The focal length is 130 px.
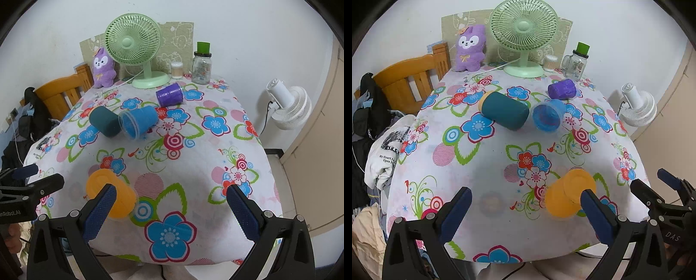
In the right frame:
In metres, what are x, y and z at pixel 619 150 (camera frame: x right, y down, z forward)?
(0.282, 0.002, 0.321)

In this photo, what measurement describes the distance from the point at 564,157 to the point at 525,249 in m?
0.203

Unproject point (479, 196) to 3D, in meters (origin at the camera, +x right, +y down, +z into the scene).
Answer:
(-0.082, 0.082, 0.215)

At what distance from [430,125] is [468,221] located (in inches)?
10.25

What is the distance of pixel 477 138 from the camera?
0.923 feet

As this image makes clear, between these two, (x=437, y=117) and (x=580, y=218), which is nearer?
(x=580, y=218)

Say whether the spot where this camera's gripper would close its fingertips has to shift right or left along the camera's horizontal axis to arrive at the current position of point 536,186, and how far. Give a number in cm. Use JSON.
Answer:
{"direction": "right", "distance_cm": 2.1}

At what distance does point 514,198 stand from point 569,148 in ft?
0.558

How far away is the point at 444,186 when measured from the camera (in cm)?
21.2

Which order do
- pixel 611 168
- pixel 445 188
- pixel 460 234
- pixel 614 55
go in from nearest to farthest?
1. pixel 460 234
2. pixel 445 188
3. pixel 611 168
4. pixel 614 55

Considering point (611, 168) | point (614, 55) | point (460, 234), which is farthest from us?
point (614, 55)

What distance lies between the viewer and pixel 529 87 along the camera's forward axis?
42.5cm

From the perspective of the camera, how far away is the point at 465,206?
0.093 m

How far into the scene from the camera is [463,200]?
9.1cm

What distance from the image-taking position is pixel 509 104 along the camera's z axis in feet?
0.903

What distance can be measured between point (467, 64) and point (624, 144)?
0.668 m

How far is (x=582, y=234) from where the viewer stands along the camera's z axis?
0.194 meters

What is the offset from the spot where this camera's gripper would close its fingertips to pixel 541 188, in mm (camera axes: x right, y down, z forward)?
(30, 36, 109)

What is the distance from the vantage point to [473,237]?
17.2 centimetres

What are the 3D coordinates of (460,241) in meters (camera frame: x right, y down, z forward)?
(-0.108, 0.153, 0.164)

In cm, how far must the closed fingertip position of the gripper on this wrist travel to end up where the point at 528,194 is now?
10.9

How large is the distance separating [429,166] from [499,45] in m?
0.577

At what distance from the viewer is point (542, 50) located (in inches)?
20.06

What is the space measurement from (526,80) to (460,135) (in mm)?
334

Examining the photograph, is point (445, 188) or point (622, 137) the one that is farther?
point (622, 137)

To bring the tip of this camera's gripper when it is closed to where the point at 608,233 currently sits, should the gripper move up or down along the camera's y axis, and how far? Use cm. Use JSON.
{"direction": "down", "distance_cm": 1.6}

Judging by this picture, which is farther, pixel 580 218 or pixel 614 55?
pixel 614 55
